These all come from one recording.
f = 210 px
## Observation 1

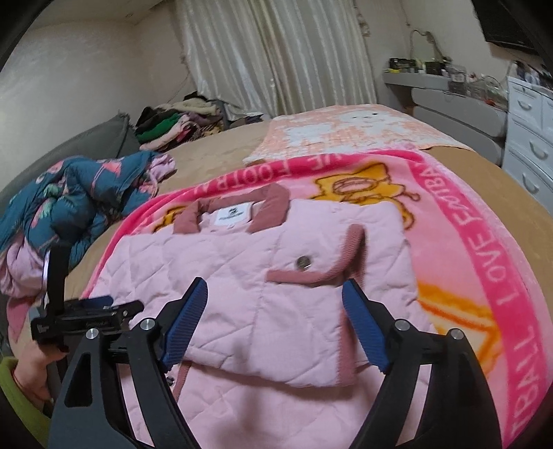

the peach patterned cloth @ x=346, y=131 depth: 743 millimeters
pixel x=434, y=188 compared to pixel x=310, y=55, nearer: pixel x=434, y=188
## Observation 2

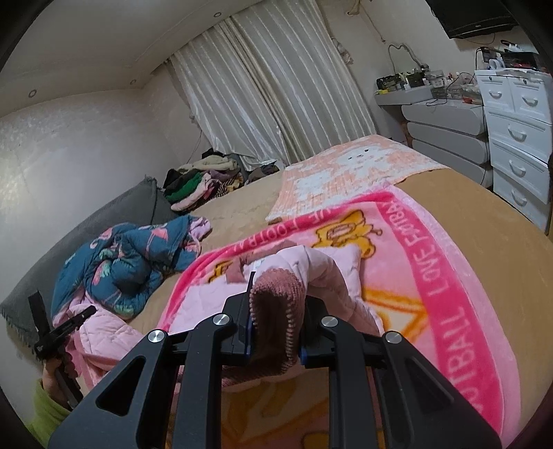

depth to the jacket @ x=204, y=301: 523 millimeters
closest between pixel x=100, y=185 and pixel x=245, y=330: pixel x=245, y=330
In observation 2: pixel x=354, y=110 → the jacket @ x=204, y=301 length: 2703 millimeters
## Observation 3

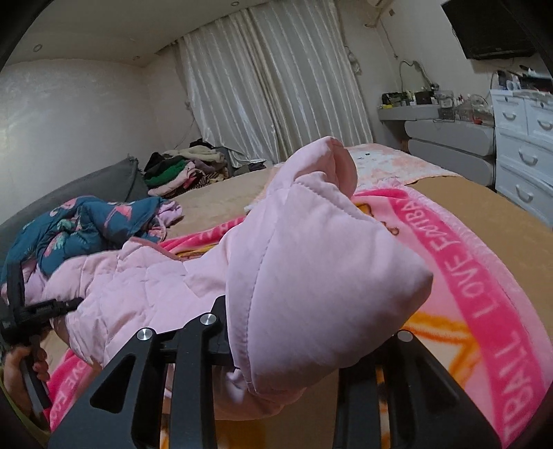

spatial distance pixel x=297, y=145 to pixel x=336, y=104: 741 millimeters
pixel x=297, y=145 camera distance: 2481 millimeters
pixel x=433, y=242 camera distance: 301 millimeters
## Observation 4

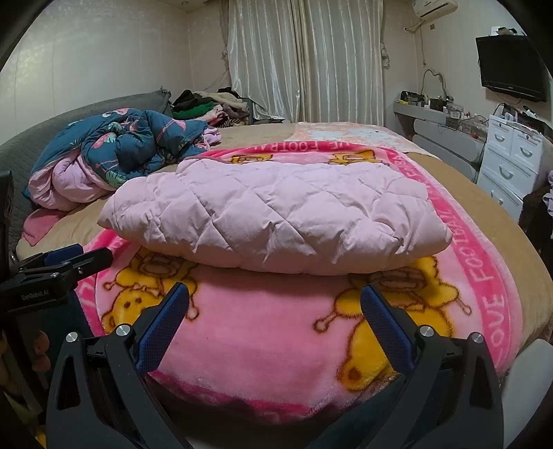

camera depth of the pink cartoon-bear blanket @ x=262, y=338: 222 millimeters
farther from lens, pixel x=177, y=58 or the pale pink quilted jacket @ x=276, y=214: pixel x=177, y=58
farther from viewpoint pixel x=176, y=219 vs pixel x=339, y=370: pixel x=176, y=219
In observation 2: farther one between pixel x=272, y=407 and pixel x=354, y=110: pixel x=354, y=110
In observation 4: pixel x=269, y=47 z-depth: 2097 millimeters
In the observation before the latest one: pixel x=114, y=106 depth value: 1707 millimeters
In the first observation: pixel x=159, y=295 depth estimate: 215 millimeters
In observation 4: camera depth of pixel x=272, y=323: 235 millimeters
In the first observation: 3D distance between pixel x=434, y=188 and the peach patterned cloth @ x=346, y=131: 519 millimeters
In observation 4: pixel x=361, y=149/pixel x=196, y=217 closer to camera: pixel x=196, y=217
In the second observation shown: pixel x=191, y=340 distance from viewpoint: 64 millimeters
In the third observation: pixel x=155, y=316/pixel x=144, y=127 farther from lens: pixel x=144, y=127
